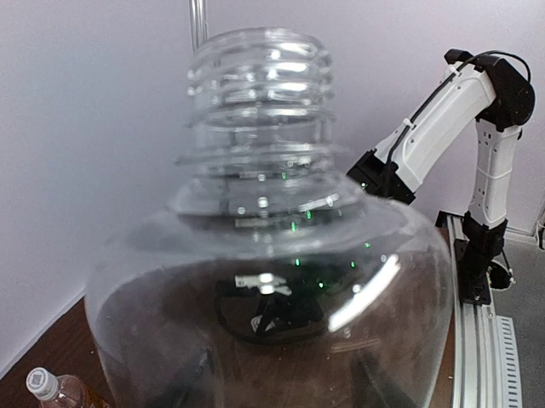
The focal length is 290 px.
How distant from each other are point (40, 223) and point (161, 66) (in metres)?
0.473

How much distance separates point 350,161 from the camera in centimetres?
73.0

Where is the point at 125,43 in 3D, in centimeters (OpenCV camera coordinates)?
(-35.0, -38.3, 50.8)

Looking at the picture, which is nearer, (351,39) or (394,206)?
(394,206)

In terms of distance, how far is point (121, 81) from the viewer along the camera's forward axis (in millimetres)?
531

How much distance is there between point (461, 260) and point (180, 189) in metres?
0.747

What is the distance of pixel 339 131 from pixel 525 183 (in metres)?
0.523

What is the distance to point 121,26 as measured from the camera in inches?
18.90

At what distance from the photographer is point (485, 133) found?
340mm

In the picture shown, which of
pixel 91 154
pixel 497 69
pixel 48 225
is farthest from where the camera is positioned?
pixel 91 154

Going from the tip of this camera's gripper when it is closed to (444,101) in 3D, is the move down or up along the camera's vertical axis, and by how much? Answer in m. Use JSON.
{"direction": "up", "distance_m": 0.184}

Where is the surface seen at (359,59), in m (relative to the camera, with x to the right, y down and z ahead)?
(0.187, -0.361, 0.591)

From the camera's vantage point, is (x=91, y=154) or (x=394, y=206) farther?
(x=91, y=154)

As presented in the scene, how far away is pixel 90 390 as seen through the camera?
23.5 centimetres

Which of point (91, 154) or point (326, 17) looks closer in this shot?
point (91, 154)

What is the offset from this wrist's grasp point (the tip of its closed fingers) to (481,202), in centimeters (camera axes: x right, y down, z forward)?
(34.3, -7.0, 31.4)

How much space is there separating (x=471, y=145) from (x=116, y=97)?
0.844m

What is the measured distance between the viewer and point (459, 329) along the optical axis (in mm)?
404

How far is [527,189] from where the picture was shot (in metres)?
0.552

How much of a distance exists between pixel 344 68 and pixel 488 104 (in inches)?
16.36

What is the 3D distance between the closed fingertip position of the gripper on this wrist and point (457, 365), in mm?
420

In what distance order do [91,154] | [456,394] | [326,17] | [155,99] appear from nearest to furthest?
[456,394], [91,154], [326,17], [155,99]

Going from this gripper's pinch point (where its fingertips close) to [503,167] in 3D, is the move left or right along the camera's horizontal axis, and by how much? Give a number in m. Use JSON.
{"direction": "right", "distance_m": 0.345}

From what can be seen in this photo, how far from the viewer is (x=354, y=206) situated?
270 millimetres

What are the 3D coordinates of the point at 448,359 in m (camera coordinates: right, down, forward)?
(0.269, 0.234, 0.363)

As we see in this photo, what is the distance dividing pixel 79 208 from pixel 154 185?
0.752ft

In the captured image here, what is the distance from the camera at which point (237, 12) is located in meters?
0.637
